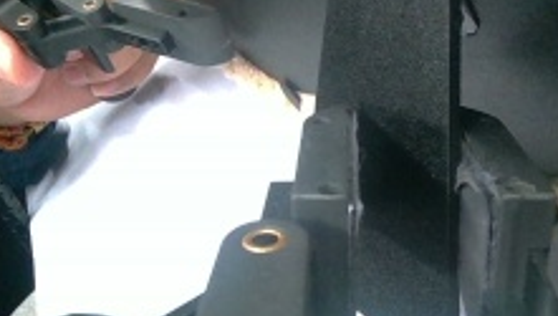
Let me know the depth of point <39, 243>.
A: 16.5 centimeters B: 9.0 centimeters C: 4.8 centimeters D: 30.5 centimeters
Answer: D
Which is nearer in depth, point <175, 44> or point <392, 158>?
A: point <175, 44> B: point <392, 158>
Answer: B
What's the z-distance of point <59, 223> from the camera?
A: 12.8 centimeters B: 19.6 centimeters C: 30.2 centimeters
Answer: C
